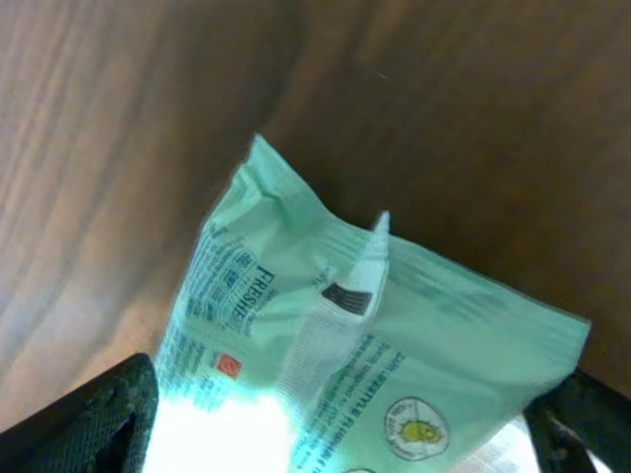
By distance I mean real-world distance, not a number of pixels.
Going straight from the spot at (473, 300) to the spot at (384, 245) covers 2.2 centimeters.
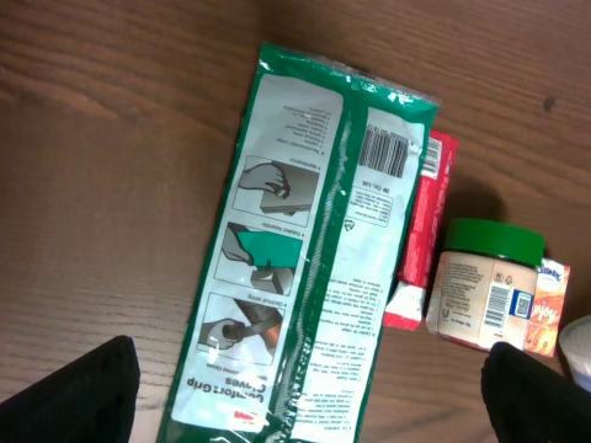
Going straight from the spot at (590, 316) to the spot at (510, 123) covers 18.2 centimeters.
